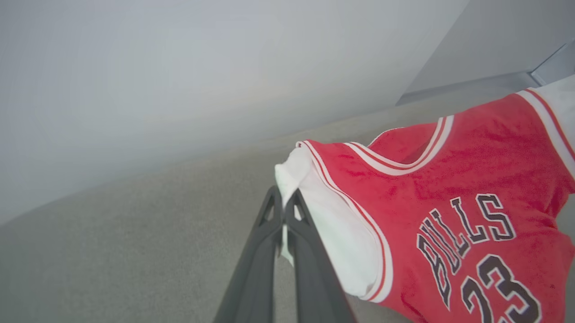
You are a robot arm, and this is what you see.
### What's the camera's distance to the pale wall near column 179, row 67?
341 mm

### What's the camera's distance to the point at column 121, row 194?
301 mm

### What's the camera's distance to the point at column 90, row 55?
277 mm

### What's the camera's distance to the point at column 227, row 30?
317 mm

### What's the camera's distance to the point at column 208, row 30?
308 mm

